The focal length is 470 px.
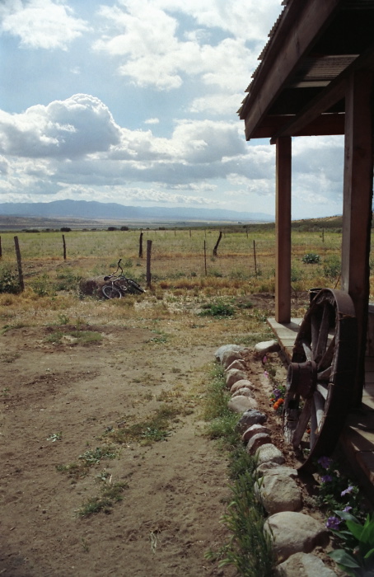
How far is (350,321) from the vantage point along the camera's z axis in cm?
280

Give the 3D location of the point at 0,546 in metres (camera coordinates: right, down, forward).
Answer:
(-1.16, 1.60, 2.92)

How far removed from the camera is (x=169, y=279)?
50.9ft

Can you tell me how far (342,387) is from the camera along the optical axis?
107 inches

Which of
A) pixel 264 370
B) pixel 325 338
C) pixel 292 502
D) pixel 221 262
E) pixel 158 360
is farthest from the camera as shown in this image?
pixel 221 262

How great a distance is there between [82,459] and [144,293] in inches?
363

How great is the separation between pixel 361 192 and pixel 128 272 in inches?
547

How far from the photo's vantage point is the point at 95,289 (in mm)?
13070

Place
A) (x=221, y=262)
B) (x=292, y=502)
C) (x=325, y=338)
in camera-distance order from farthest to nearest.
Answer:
1. (x=221, y=262)
2. (x=325, y=338)
3. (x=292, y=502)

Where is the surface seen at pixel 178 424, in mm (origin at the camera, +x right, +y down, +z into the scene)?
(-83, 1303, 4492)

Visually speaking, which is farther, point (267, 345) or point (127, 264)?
point (127, 264)

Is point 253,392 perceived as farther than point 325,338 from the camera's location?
Yes

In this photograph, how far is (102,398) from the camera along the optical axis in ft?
17.3

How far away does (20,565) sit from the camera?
8.96 feet

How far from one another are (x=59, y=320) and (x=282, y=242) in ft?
17.7

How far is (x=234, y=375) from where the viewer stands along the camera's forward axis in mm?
5305

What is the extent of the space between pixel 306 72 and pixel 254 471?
3.23 m

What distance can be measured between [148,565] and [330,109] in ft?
15.9

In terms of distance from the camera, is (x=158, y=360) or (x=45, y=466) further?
(x=158, y=360)

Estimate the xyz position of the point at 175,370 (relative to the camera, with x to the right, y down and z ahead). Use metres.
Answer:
(-0.15, 1.08, 6.20)

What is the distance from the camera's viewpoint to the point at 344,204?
327 centimetres

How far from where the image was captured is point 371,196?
10.3 feet

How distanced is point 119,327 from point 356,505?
6.65 meters
